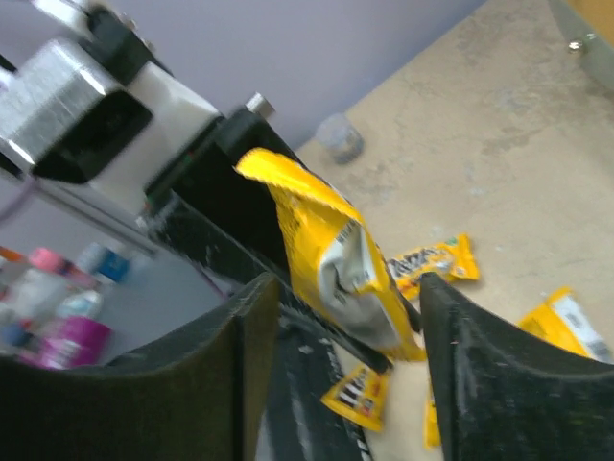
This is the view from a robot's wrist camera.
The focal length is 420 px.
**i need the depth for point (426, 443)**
about 14.6 in

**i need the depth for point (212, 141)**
about 7.1 in

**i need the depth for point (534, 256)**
about 16.0 in

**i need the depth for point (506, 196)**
about 18.2 in

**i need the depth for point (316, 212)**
about 4.9 in

